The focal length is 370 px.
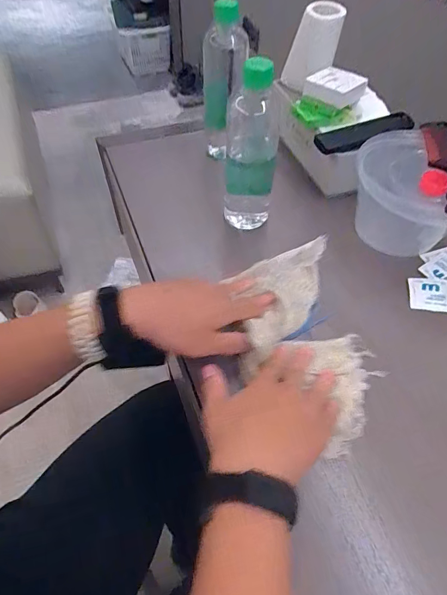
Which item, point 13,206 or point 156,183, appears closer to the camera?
point 156,183

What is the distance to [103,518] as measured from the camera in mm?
531

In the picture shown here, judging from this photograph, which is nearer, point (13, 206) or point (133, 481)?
point (133, 481)

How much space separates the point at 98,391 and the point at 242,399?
909 millimetres

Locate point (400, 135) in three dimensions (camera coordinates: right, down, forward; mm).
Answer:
(233, -202, 545)

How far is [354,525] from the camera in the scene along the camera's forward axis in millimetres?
301

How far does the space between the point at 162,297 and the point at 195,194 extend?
20.81 inches

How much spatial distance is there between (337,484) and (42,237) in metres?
1.733

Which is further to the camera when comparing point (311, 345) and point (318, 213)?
point (318, 213)

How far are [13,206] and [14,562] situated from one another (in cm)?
145.9

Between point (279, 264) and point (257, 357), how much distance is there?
15.3 cm

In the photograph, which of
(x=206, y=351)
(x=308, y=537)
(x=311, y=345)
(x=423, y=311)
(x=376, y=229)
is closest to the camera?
(x=308, y=537)

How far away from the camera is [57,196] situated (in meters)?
1.684

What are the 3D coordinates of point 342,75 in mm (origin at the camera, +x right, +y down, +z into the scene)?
(177, -319, 638)

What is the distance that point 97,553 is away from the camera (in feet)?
1.660

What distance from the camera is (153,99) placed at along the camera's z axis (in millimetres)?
2691

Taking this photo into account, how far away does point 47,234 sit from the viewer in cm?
173.2

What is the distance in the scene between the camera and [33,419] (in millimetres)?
1062

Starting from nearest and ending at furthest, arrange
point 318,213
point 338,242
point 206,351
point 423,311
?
1. point 206,351
2. point 423,311
3. point 338,242
4. point 318,213

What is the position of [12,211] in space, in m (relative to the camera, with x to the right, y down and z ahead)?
(-0.864, -0.331, 1.622)

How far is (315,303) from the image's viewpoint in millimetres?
473

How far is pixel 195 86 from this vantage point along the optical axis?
2.406 meters

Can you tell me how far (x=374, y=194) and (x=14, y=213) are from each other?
5.123 feet
